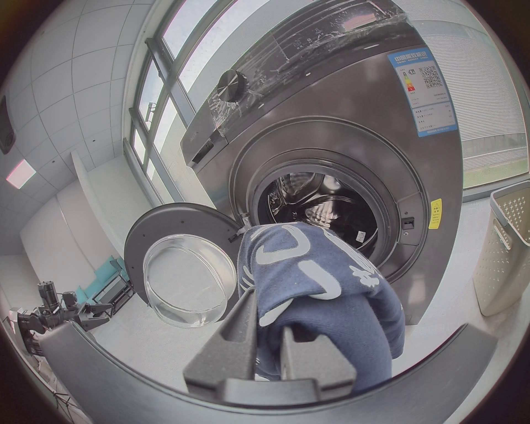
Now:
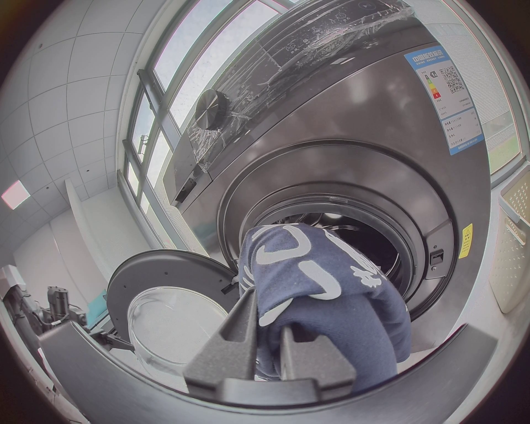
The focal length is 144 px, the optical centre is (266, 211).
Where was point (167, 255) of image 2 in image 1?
[183, 207]
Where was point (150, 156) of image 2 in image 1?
[158, 123]
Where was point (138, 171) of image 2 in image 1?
[145, 139]
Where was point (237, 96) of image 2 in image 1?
[253, 77]
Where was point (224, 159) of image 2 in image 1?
[240, 126]
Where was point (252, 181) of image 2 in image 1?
[261, 145]
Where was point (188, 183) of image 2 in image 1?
[205, 147]
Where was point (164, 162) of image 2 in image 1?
[170, 129]
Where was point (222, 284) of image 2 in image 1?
[229, 233]
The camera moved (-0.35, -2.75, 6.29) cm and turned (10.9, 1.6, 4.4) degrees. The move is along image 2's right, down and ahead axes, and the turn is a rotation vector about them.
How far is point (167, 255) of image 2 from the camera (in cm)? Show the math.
Match in image 1: (183, 207)
Lens distortion: too large to triangulate
Depth by eye ≈ 27.7 cm
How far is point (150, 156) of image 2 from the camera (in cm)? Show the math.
Match in image 1: (158, 123)
Lens distortion: too large to triangulate
Depth by eye ≈ 170.6 cm
